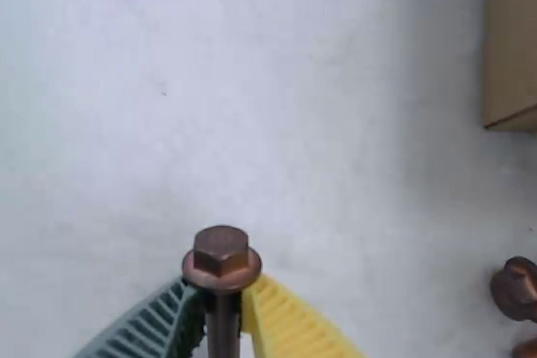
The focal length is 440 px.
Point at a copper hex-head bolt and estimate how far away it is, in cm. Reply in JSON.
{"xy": [517, 283], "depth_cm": 14.3}
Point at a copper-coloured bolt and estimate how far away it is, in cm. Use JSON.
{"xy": [527, 353], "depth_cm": 14.6}
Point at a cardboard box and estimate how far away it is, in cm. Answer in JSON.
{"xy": [501, 114], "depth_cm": 14.3}
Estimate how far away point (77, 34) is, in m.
0.176
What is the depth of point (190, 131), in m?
0.168
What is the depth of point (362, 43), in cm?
16.0
